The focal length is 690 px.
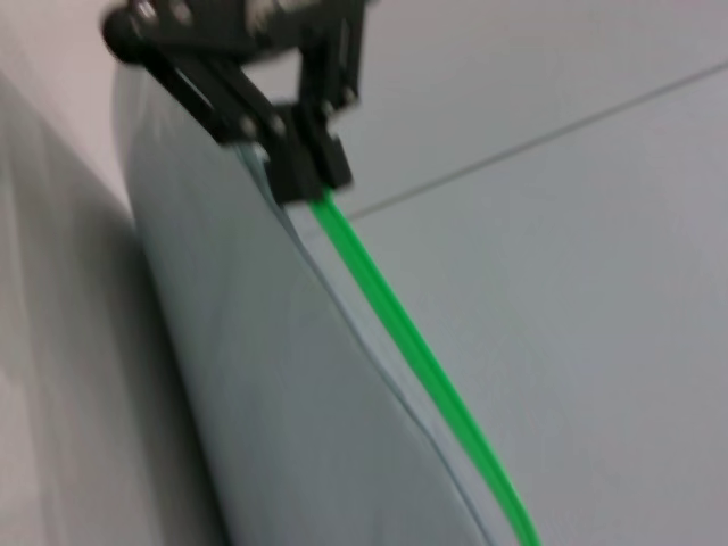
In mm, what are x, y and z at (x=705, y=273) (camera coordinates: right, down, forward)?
(217, -1, 451)

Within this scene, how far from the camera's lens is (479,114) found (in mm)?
533

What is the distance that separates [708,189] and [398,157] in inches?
8.57

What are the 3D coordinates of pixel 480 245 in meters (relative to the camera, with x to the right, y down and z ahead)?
(0.078, -0.021, 0.495)

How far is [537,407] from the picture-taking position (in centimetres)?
44.4

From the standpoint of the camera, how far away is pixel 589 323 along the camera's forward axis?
45.7 cm

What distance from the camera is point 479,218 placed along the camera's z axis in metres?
0.502

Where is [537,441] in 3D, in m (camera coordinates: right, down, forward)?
(0.104, 0.105, 0.435)

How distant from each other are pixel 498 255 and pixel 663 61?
7.86 inches

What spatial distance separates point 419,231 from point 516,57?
167mm

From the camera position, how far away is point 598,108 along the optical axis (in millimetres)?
520

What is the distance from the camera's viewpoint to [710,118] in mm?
498

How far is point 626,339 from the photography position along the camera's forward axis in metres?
0.447

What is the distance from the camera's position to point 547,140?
516 mm

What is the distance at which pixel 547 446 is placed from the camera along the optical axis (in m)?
0.433

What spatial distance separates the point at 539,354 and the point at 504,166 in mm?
145

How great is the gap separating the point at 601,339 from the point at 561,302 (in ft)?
0.117
